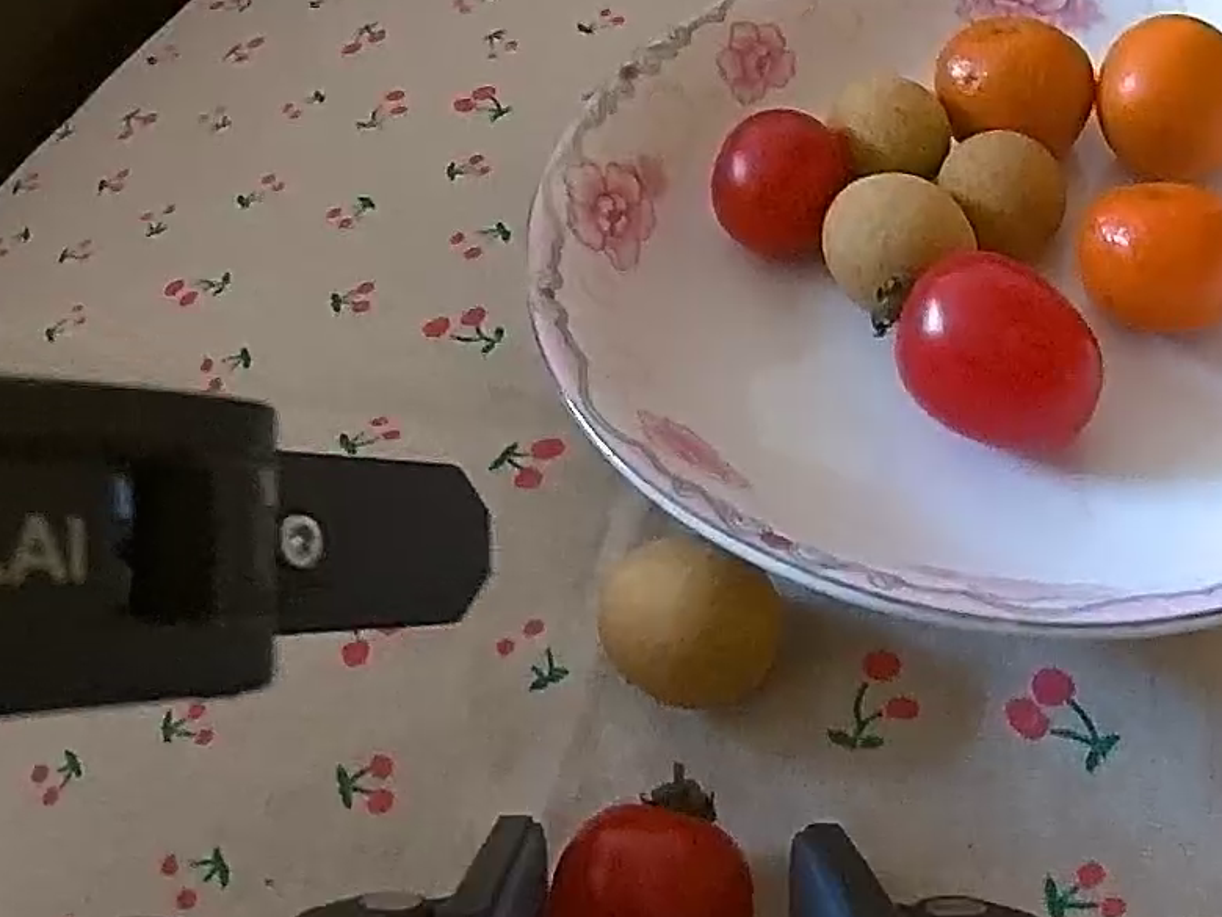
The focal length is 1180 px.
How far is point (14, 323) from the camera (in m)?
0.28
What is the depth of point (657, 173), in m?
0.23
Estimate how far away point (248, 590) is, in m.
0.07
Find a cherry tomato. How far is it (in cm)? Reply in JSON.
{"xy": [1005, 362], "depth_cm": 17.8}
